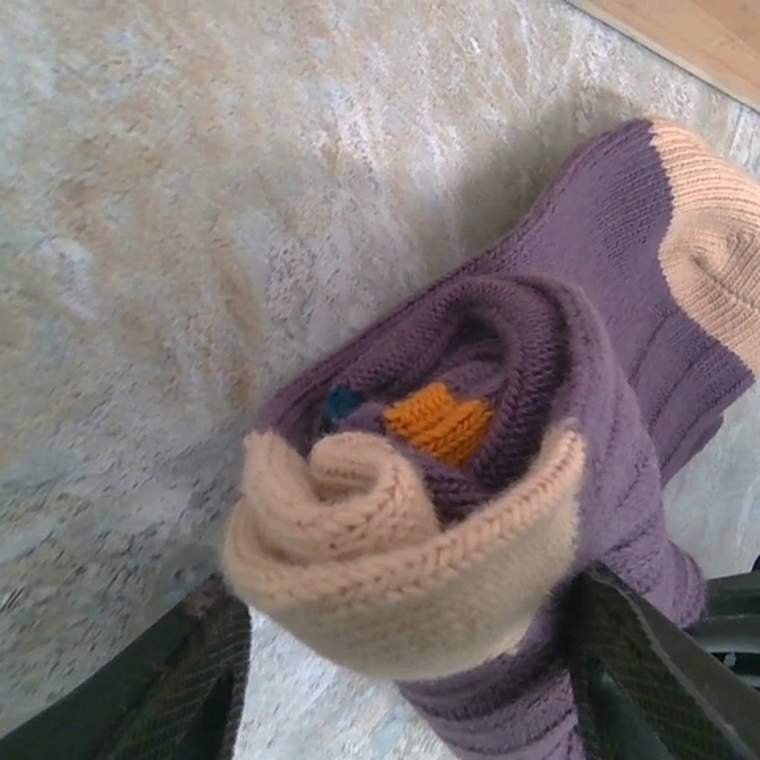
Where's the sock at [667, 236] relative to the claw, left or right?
right
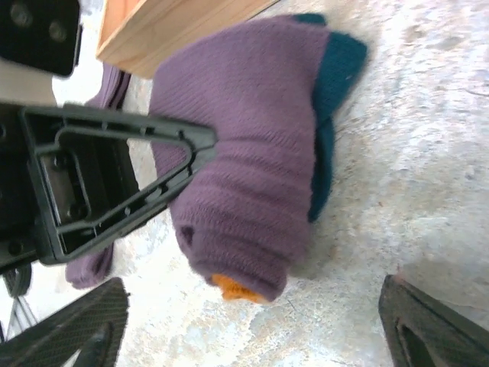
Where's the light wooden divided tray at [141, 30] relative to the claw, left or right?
left
